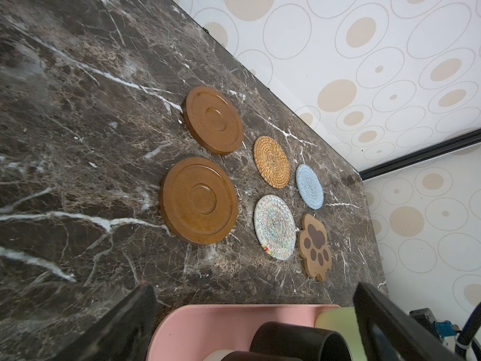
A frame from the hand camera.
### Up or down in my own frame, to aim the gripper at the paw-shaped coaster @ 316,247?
Down

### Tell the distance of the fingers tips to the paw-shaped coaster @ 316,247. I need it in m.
About 0.364 m

